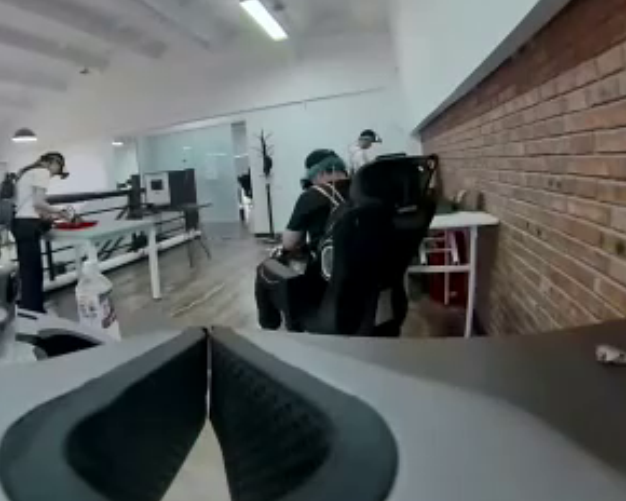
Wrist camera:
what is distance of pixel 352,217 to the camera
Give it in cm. 116.0 cm
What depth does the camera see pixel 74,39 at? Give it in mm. 3292 mm
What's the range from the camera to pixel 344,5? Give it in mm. 3677 mm
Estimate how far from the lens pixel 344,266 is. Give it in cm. 127.0 cm
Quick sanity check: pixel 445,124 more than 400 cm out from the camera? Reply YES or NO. NO
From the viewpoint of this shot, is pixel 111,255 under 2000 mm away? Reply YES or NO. NO
